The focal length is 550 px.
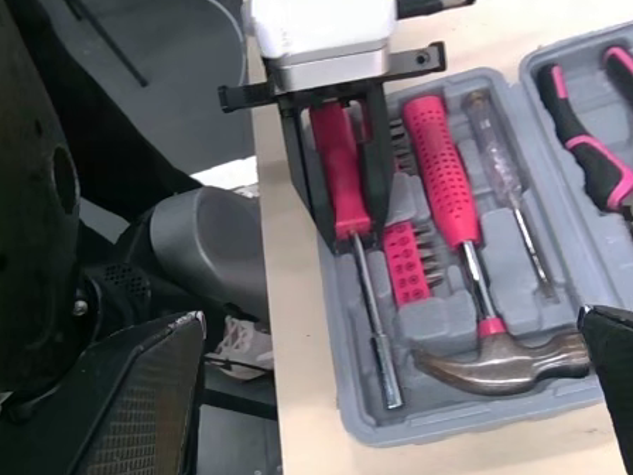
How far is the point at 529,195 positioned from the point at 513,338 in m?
0.074

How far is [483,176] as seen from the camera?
29.2 centimetres

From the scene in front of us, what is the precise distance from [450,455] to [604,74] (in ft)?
0.732

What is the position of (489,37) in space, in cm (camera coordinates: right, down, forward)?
(11.0, -12.7, 35.9)

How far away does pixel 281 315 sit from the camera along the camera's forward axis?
0.961 ft

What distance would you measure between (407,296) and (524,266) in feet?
0.183

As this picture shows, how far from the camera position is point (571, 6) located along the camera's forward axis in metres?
0.352

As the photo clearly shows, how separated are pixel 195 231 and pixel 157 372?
0.306 meters

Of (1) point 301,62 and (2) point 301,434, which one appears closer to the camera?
(1) point 301,62

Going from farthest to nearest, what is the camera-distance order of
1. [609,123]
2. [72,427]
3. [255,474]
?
1. [255,474]
2. [609,123]
3. [72,427]

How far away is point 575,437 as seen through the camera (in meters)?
0.221

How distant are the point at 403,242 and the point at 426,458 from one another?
10.3 cm

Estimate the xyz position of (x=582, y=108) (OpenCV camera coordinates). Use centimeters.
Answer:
(14.4, -7.0, 29.8)

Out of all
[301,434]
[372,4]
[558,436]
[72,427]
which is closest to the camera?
[72,427]

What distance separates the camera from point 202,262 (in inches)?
14.96

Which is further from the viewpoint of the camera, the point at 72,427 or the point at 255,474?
the point at 255,474

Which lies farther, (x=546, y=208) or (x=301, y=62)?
(x=546, y=208)

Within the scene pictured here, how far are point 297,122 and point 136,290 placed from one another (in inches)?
5.25

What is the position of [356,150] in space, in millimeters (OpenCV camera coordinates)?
(20, -42, 276)

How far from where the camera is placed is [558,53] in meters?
0.314

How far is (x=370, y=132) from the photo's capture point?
249 mm

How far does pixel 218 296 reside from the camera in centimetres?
39.9

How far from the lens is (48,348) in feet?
0.802
